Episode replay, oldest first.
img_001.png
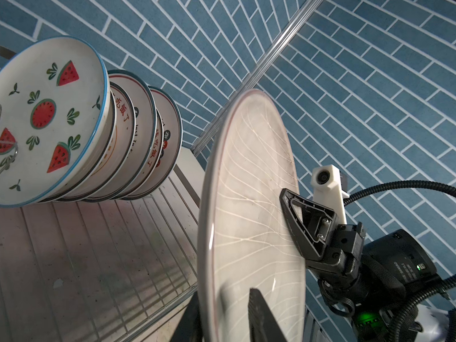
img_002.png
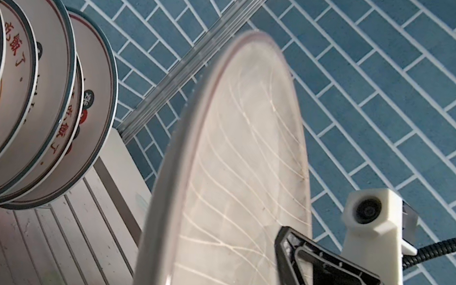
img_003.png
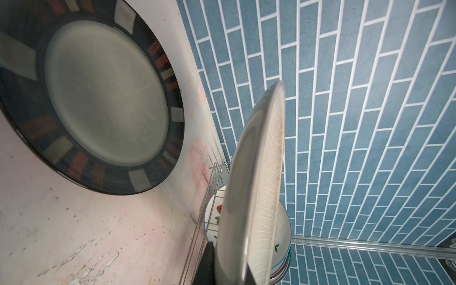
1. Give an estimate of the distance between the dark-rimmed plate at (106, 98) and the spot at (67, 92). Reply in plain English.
The dark-rimmed plate at (106, 98) and the spot at (67, 92) sit about 3.9 centimeters from each other.
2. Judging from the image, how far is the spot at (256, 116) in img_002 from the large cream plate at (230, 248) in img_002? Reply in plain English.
The segment joining the spot at (256, 116) in img_002 and the large cream plate at (230, 248) in img_002 has a length of 6.6 centimeters.
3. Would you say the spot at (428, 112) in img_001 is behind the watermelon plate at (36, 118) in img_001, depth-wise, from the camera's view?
Yes.
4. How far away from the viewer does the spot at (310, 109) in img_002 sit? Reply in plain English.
The image puts the spot at (310, 109) in img_002 at a depth of 74.3 centimeters.
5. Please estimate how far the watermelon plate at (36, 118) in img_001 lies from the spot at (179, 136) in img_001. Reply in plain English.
Going straight from the watermelon plate at (36, 118) in img_001 to the spot at (179, 136) in img_001 covers 18.2 centimeters.
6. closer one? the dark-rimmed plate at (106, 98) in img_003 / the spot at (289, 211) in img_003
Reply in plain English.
Weighing the dark-rimmed plate at (106, 98) in img_003 against the spot at (289, 211) in img_003 for camera distance, the nearer is the dark-rimmed plate at (106, 98) in img_003.
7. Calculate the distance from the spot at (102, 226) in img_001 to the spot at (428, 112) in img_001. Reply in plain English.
Measured point to point, the spot at (102, 226) in img_001 and the spot at (428, 112) in img_001 are 82.9 centimeters apart.
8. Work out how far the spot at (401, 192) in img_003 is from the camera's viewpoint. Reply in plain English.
The depth of the spot at (401, 192) in img_003 is 56.5 centimeters.
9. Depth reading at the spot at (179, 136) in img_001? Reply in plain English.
The spot at (179, 136) in img_001 appears at a camera distance of 33.1 centimeters.
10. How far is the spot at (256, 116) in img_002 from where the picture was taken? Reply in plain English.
The spot at (256, 116) in img_002 is at a depth of 17.6 centimeters.
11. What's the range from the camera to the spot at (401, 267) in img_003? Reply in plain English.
The spot at (401, 267) in img_003 sits 70.7 centimeters from the camera.
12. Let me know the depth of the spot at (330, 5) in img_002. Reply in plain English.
Looking through the camera, the spot at (330, 5) in img_002 is about 78.1 centimeters away.
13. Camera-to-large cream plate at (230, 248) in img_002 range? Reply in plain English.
From the lens, the large cream plate at (230, 248) in img_002 is about 13.9 centimeters away.
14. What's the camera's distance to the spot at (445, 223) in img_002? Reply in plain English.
Relative to the camera, the spot at (445, 223) in img_002 sits at a depth of 63.2 centimeters.
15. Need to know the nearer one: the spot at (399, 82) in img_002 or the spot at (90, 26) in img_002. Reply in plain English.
Between the spot at (399, 82) in img_002 and the spot at (90, 26) in img_002, the one closer to the camera is the spot at (90, 26) in img_002.
